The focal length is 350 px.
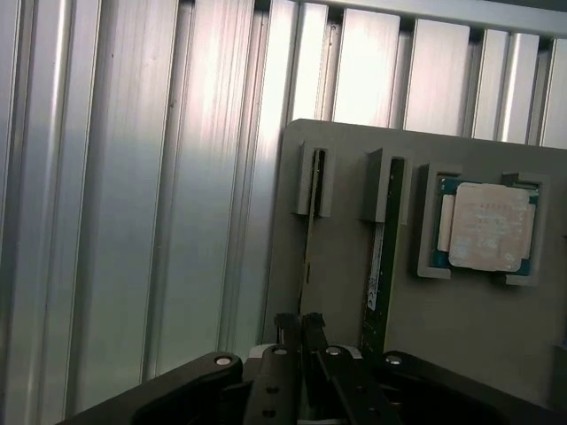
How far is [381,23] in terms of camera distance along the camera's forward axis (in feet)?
0.619

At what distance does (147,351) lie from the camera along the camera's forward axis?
0.615ft

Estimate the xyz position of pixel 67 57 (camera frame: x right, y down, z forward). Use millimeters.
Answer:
(-113, -84, 182)

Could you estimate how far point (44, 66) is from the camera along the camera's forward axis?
0.181 metres

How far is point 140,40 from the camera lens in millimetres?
183

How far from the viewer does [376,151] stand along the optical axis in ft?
0.561

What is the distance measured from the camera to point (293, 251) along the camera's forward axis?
18.5cm

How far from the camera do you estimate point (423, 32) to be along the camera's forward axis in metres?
0.190

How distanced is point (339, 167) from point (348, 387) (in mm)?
120

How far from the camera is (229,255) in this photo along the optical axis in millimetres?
188

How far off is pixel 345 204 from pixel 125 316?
0.434 ft

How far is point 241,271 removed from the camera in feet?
0.620

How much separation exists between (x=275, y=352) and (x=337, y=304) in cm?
8.1

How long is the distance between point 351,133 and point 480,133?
7.5cm

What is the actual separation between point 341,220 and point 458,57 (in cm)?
11.2

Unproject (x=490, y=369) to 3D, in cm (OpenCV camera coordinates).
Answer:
(11.4, 8.4, 18.9)

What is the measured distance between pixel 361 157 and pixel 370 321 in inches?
3.34

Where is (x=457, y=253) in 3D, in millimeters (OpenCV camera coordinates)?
(87, 18, 173)
